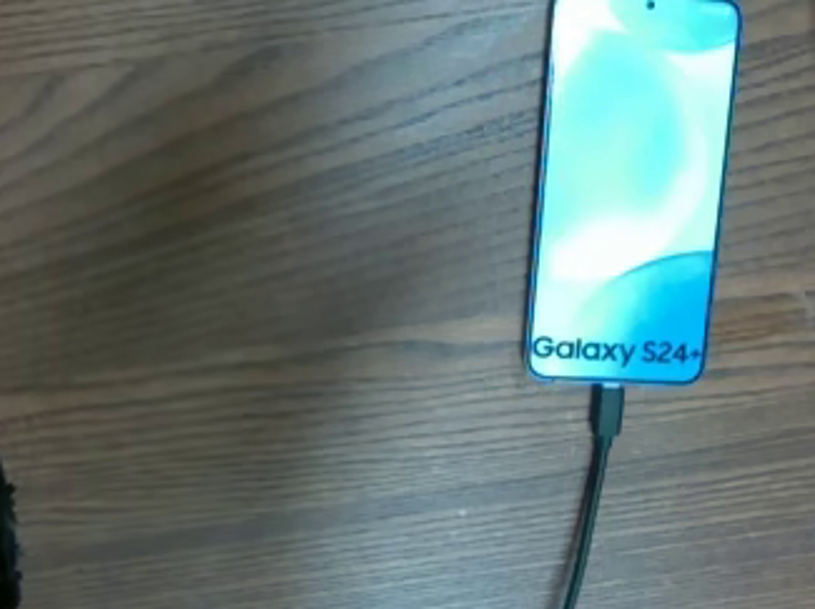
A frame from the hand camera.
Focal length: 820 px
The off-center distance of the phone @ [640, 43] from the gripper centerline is 0.092 meters to the right.
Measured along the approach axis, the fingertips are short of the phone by 0.244 meters.
